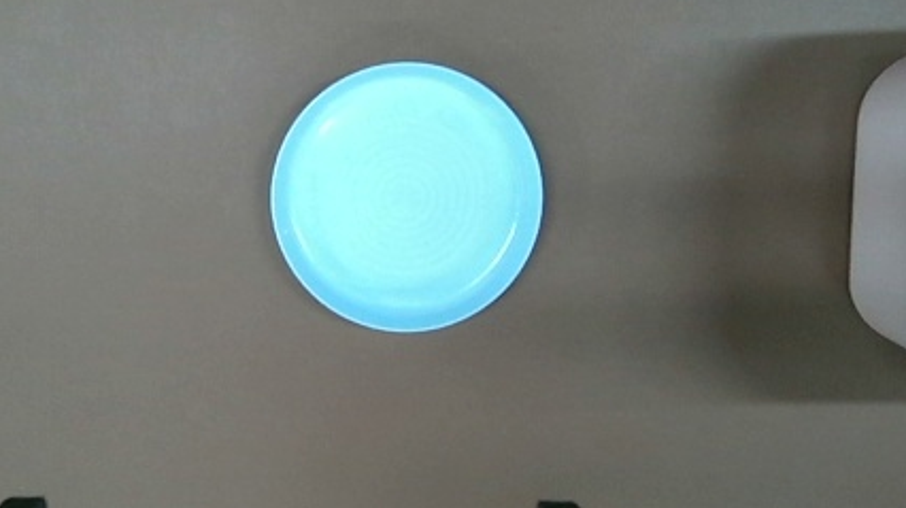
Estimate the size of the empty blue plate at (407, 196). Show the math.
Physical size ≈ 18.7 cm
Opposite edges: (271, 197), (543, 197)
Size in pixels = 543 - 271 = 272 px
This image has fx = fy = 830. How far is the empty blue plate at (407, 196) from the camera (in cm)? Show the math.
Depth = focal length * physical size / size in pixels = 830 * 18.7 / 272 = 57.1 cm
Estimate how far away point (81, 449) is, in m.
0.62
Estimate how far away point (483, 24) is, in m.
0.56
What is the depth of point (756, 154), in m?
0.57
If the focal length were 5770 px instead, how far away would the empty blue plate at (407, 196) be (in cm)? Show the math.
Depth = focal length * physical size / size in pixels = 5770 * 18.7 / 272 = 396.7 cm
